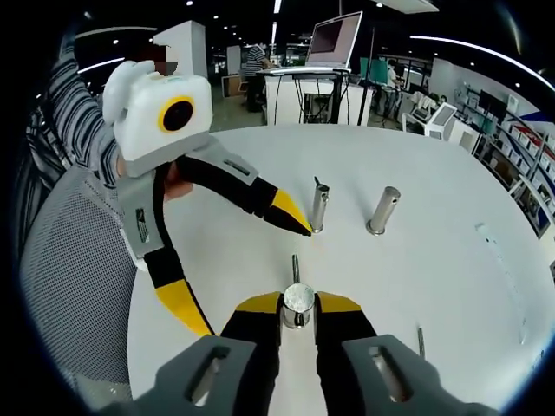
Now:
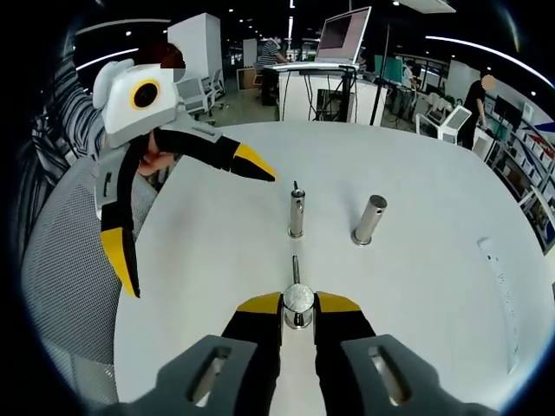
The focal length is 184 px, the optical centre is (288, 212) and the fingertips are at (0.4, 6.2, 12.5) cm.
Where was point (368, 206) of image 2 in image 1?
[383, 196]
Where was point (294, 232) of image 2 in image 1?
[314, 227]
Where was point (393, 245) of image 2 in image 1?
[404, 233]
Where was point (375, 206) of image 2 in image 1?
[391, 196]
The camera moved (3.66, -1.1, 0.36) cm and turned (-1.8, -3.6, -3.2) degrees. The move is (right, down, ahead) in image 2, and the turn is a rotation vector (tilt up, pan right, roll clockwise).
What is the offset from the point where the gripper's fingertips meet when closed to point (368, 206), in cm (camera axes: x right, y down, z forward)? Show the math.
Match in image 1: (383, 196)
Lens distortion: too large to triangulate
Depth ~ 17.3 cm
Right of the camera ~ 8.0 cm
Down from the camera ~ -0.6 cm
From the fingertips = (right, down, depth) - fingertips = (8.0, -0.6, 17.3) - (0.4, 6.2, 12.5) = (7.6, -6.8, 4.8) cm
Between the fingers? no
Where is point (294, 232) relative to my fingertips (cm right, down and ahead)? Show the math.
Match in image 1: (314, 227)
Lens distortion: small
Corrected for the turn = (314, 227) rotated by (1.8, 3.6, 3.2) degrees = (325, 223)
Disparity in x = 325 - 294 = 31 px
Pixels from centre = 325 - 288 = 37 px
Depth = (focal length * move right - pixels from centre * move ahead) / disparity = (184 * 3.66 - 37 * 0.36) / 31 = (673.44 - 13.32) / 31 = 660.12 / 31 = 21.3 cm
Right of the camera = (x - centre x) * depth / focal length = (294 - 288) * 21.3 / 184 = 0.7 cm
Down from the camera = (y - centre y) * depth / focal length = (232 - 212) * 21.3 / 184 = 2.3 cm
From the fingertips = (right, down, depth) - fingertips = (0.7, 2.3, 21.3) - (0.4, 6.2, 12.5) = (0.3, -3.9, 8.8) cm
Between the fingers? no
